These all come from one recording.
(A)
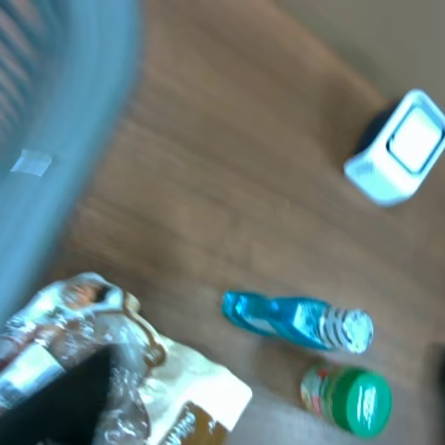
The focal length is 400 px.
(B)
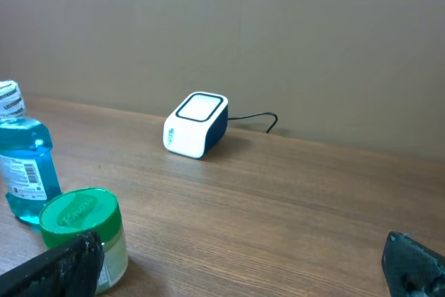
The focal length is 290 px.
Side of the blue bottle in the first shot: right.
